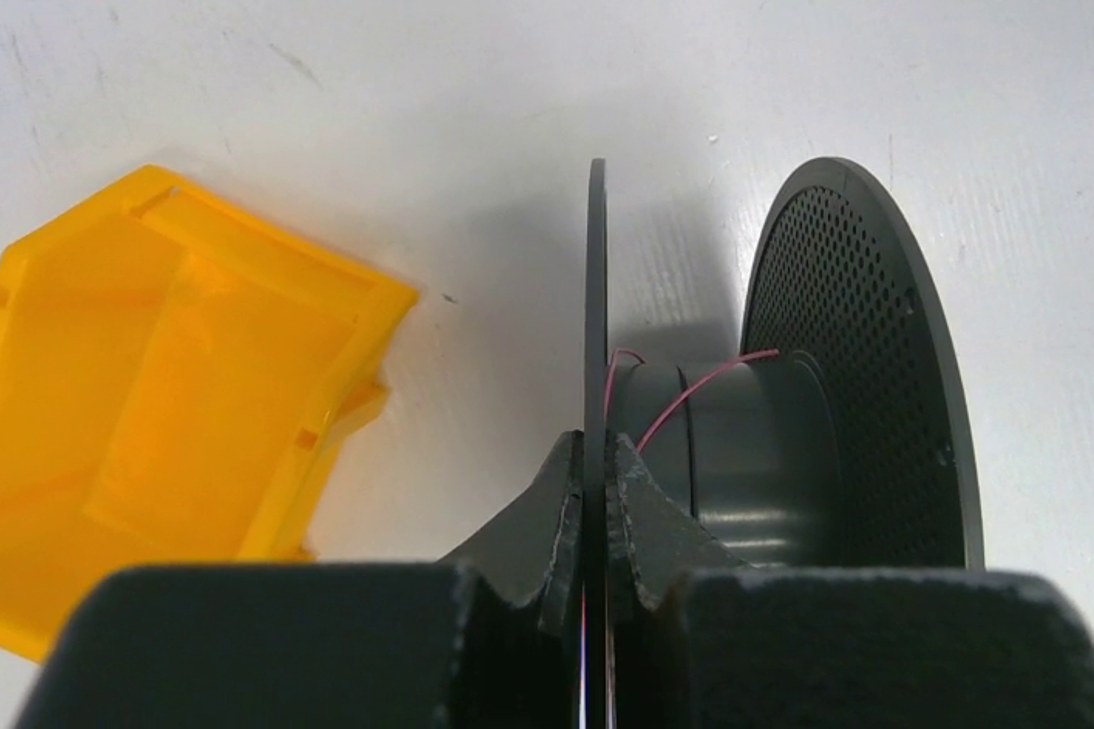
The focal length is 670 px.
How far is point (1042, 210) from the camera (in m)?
0.287
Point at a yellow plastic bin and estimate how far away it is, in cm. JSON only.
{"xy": [170, 388], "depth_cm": 30.5}
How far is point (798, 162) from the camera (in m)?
0.286
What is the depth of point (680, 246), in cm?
29.1
